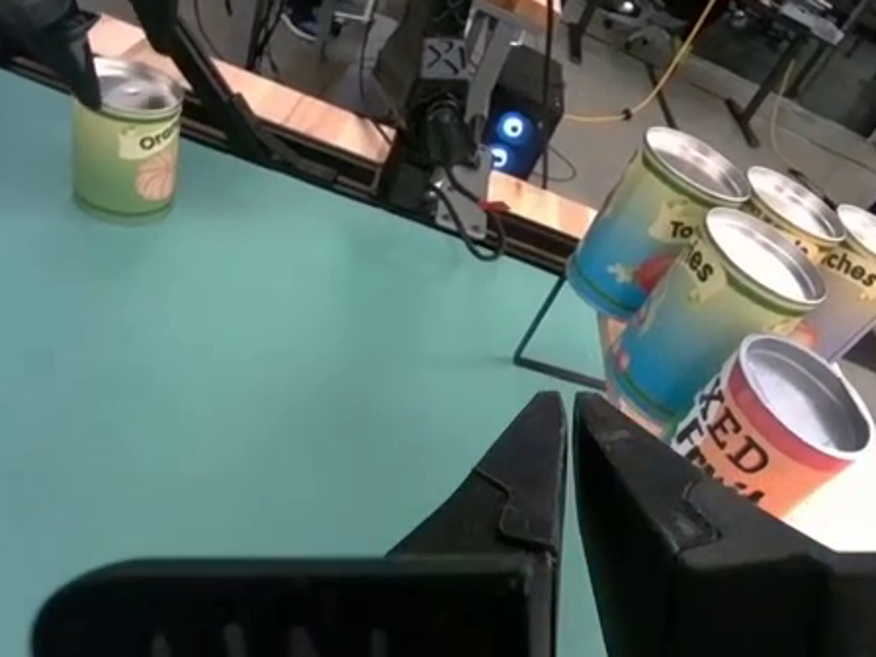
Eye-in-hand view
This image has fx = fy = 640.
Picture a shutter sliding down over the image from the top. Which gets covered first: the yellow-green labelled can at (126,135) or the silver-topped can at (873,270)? The yellow-green labelled can
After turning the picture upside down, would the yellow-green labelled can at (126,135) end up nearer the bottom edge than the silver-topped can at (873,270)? Yes
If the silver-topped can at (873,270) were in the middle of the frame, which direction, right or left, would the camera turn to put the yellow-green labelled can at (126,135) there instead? Left
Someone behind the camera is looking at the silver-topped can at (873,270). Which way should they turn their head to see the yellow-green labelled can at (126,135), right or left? Left
